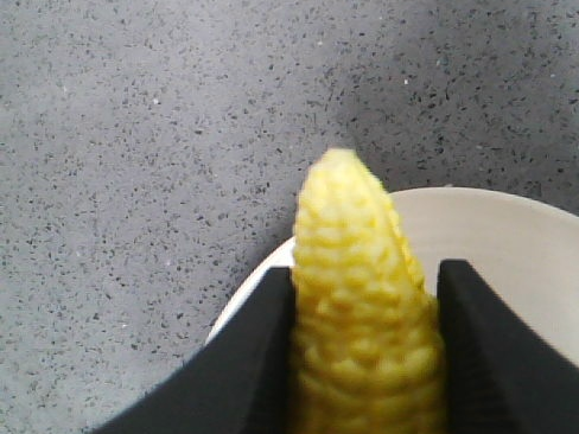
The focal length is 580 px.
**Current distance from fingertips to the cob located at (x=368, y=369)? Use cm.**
Something like 2.9cm.

